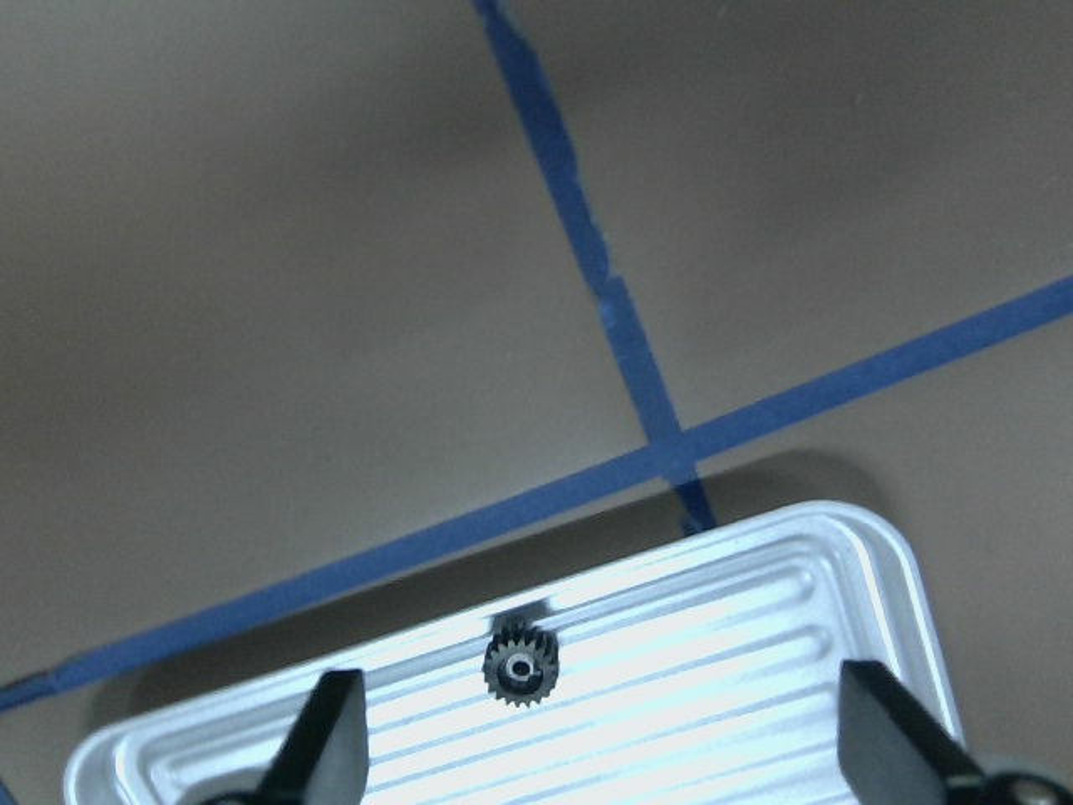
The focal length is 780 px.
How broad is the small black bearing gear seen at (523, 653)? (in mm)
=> 21 mm.
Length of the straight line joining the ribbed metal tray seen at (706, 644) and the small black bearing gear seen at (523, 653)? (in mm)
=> 55 mm.
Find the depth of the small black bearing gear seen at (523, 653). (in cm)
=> 21.9 cm.
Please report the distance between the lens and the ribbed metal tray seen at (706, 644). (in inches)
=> 9.1 in.
